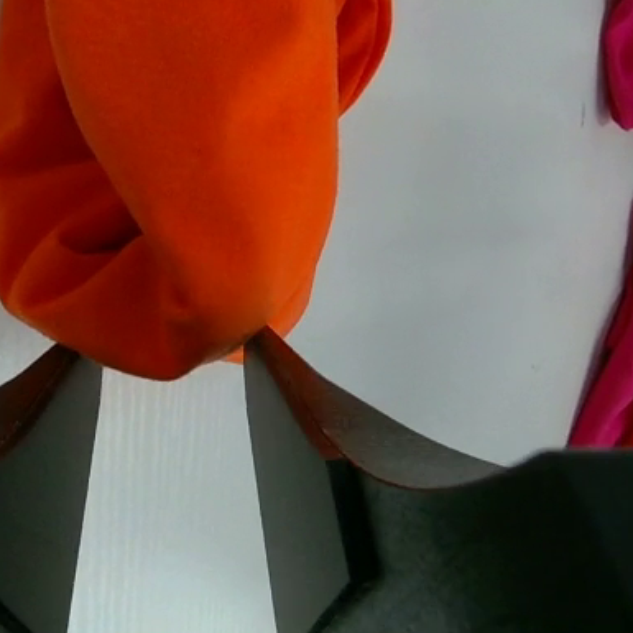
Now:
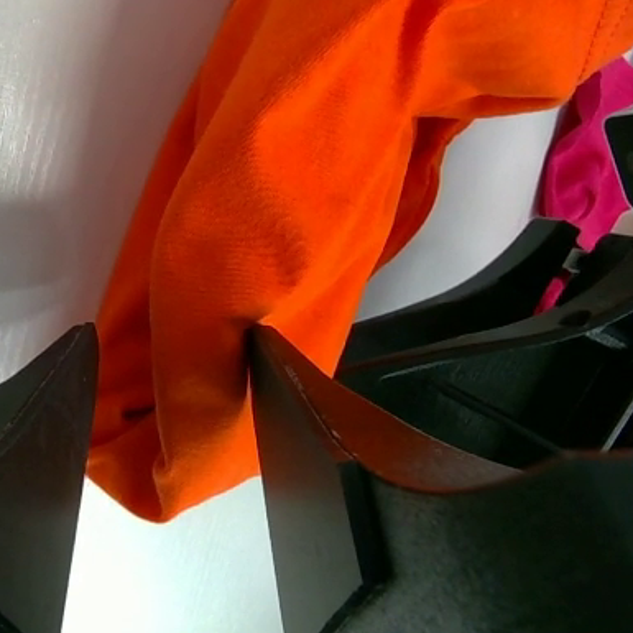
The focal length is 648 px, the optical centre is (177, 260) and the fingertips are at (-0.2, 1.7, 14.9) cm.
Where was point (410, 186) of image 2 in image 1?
[355, 10]
